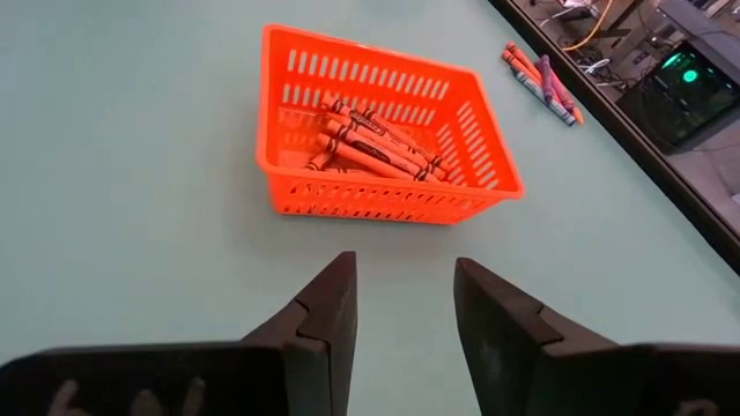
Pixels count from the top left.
[request] Depth of the orange basket at <382, 138> from the viewer? Measure in mm. Format: JSON
[reply] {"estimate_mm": 256}
[request] Camera distance of point <273, 303>? Measure in mm. Format: JSON
[reply] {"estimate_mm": 191}
[request] How far off is point <285, 312> from whoever took this picture? Measure in mm. Format: JSON
[reply] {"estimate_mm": 72}
[request] how far away is point <147, 311> from the camera in this shot
Measure in mm. Format: JSON
[reply] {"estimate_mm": 170}
[request] Between point <401, 101> and point <53, 286>, which is further from where the shot was taken? Format: JSON
[reply] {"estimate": "point <401, 101>"}
[request] Find the real distance, not the image one, between the orange basket at <382, 138> and point <401, 101>. Measure in mm. Format: JSON
[reply] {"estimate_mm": 41}
